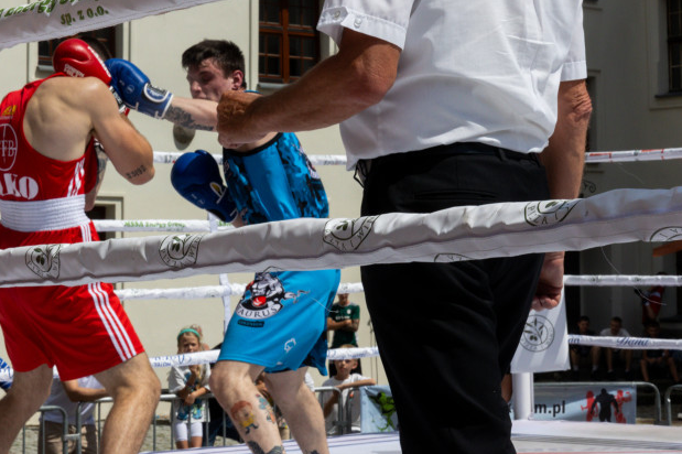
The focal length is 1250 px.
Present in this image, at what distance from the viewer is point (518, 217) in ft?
3.93

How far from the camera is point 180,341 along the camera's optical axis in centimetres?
761

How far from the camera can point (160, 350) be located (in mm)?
12587

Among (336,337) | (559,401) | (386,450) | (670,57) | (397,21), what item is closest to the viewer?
(397,21)

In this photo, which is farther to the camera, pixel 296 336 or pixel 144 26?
pixel 144 26

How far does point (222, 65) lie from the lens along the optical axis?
3340mm

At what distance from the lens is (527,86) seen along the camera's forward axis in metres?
1.77

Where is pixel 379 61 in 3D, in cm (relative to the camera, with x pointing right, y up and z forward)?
(5, 22, 164)

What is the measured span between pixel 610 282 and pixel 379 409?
4.04ft

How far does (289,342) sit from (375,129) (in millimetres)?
1619

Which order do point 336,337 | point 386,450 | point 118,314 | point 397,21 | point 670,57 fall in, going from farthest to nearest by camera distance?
point 670,57 → point 336,337 → point 386,450 → point 118,314 → point 397,21

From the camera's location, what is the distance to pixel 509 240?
1.20 metres

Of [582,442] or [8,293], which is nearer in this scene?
[8,293]

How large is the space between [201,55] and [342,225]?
6.85 ft

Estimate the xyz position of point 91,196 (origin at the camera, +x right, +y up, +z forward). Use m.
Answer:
(-0.63, 0.08, 3.11)

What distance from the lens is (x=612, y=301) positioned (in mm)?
16987

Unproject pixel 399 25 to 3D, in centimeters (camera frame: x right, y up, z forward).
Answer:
(8, 27, 166)

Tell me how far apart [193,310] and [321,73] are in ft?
37.8

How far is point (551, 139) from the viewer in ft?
6.73

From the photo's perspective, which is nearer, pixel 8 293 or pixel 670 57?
pixel 8 293

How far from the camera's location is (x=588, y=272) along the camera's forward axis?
17.0m

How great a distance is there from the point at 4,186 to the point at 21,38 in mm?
1359

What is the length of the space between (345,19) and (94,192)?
167 cm
